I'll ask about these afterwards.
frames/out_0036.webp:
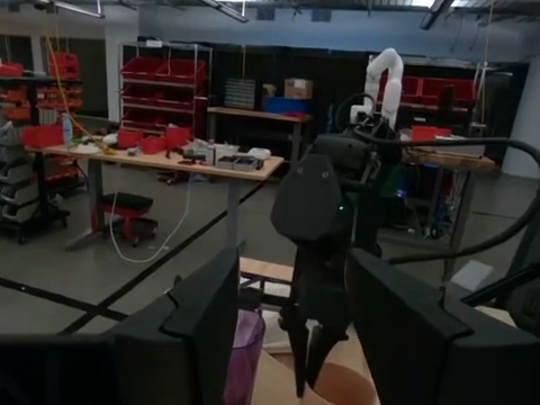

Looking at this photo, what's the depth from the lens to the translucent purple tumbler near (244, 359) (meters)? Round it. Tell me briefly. Estimated at 0.4 metres.
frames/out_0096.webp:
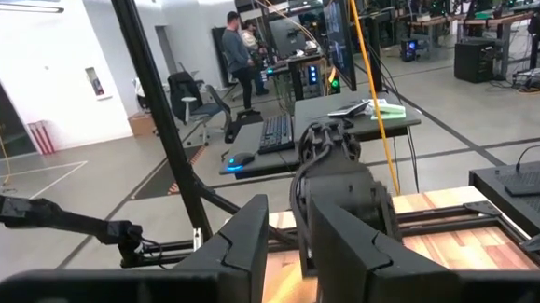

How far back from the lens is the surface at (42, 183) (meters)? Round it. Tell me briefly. 4.3 metres, roughly.
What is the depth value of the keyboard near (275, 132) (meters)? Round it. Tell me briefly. Roughly 1.4 metres from the viewpoint.
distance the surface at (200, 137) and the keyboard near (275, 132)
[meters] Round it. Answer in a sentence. They're about 3.5 metres apart.
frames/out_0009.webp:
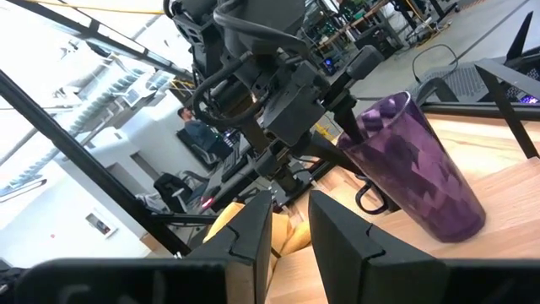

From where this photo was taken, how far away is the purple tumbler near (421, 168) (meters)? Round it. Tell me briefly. About 0.3 metres from the camera.
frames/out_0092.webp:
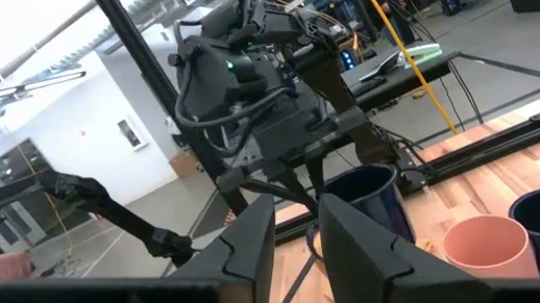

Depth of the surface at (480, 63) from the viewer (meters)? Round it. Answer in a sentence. The surface at (480, 63) sits about 3.7 metres away.
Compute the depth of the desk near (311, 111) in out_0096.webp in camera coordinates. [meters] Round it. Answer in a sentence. I'd say 1.4 metres.
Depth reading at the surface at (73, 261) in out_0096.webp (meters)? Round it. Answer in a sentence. The surface at (73, 261) in out_0096.webp sits about 2.4 metres away.
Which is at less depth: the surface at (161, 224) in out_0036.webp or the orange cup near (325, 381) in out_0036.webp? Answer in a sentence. That would be the orange cup near (325, 381) in out_0036.webp.
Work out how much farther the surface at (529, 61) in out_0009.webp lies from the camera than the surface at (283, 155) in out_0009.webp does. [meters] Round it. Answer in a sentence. I'd say 0.5 metres.
